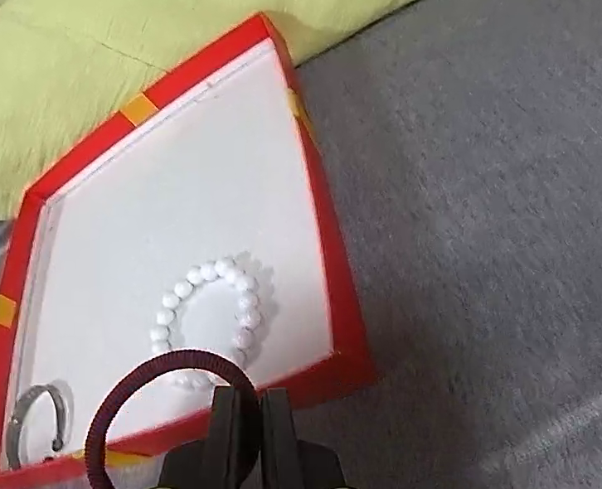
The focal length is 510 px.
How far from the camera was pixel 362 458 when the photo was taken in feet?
0.556

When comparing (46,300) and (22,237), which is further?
(22,237)

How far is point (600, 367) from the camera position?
5.71 inches

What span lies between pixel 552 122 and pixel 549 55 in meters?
0.051

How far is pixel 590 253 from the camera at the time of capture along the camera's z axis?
0.170 meters

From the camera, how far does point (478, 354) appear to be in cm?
17.1

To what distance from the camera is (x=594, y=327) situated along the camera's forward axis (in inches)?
6.05

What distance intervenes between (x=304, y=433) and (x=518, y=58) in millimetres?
216

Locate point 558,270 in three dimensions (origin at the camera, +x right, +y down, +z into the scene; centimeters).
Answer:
(9.6, 0.9, 17.3)

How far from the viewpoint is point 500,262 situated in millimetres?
187

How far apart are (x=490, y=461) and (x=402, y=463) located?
0.101 feet

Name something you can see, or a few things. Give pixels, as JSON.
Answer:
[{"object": "dark red hair ring", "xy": [144, 413]}]

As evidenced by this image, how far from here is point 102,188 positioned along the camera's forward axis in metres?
0.381

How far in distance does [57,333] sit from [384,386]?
23.6 centimetres

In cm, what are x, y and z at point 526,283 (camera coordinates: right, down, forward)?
(8.4, 1.4, 17.7)

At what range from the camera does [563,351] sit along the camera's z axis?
0.155 metres

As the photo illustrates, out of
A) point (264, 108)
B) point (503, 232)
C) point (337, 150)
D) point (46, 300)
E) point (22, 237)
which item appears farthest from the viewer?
point (22, 237)

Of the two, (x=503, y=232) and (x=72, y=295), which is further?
(x=72, y=295)
